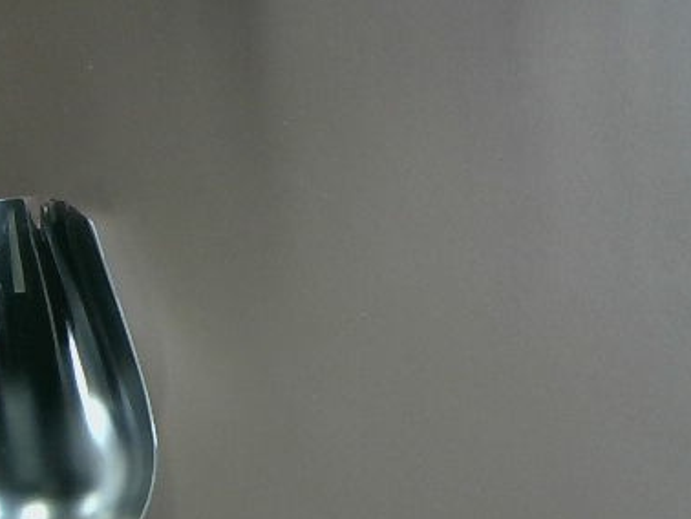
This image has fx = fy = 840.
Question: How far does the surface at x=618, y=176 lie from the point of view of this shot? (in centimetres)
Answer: 36.1 cm

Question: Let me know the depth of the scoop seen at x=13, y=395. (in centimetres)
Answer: 31.7 cm

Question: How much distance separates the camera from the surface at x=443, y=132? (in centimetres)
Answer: 35.4 cm

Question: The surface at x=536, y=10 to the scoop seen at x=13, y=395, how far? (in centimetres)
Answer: 25.8 cm

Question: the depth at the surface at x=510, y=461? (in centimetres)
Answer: 36.4 cm

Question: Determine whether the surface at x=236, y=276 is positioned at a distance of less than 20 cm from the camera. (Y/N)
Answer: N

